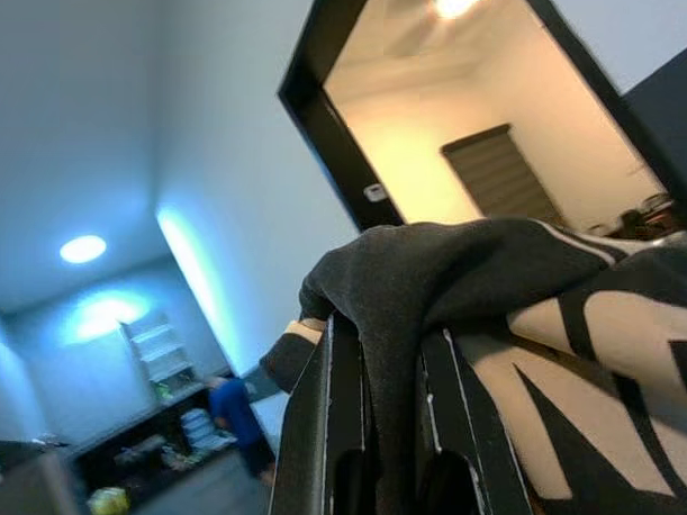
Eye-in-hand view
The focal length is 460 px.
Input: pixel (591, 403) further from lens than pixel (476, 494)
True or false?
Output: True.
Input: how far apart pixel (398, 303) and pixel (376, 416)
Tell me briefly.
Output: ~2 cm
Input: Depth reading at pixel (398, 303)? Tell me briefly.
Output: Estimated at 9 cm.
